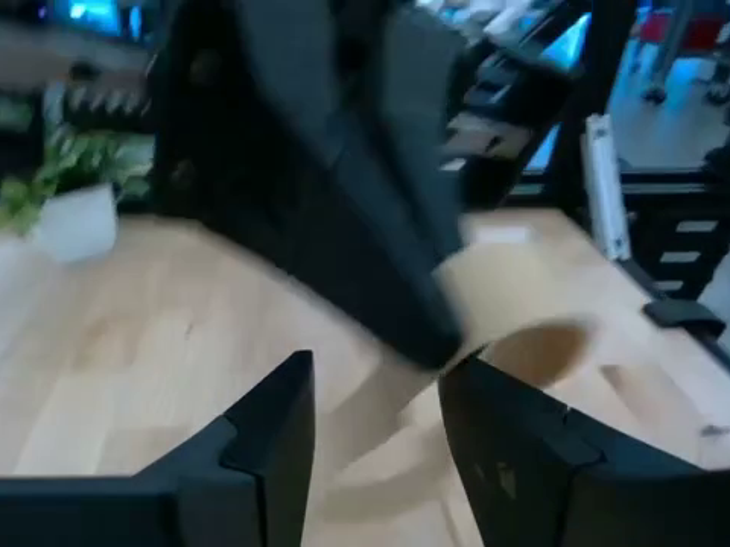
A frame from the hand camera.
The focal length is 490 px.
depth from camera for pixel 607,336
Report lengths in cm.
Roughly 38.8 centimeters from the viewpoint.
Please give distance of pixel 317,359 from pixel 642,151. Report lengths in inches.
Around 123.2 inches.
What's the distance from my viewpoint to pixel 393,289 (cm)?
8.0 centimeters or so.
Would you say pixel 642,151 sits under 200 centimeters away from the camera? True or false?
false
